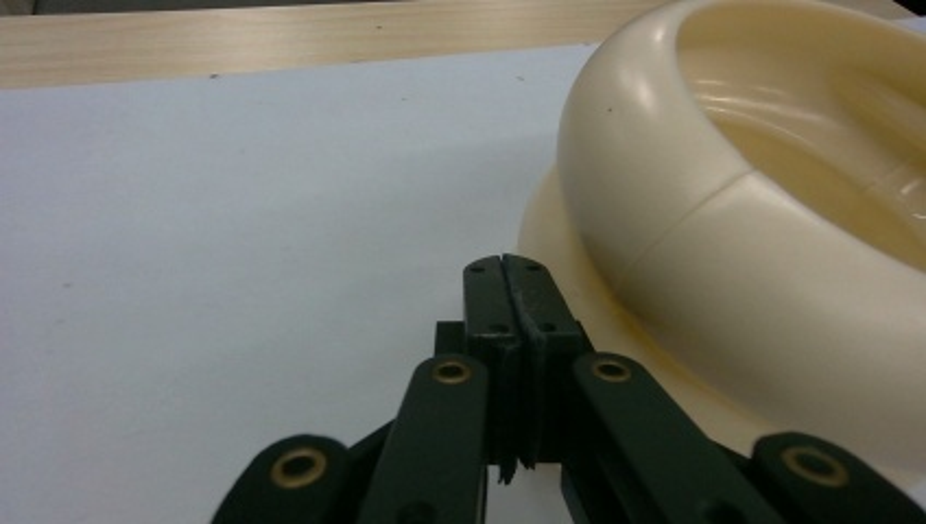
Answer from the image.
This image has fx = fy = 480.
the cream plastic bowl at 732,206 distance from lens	96mm
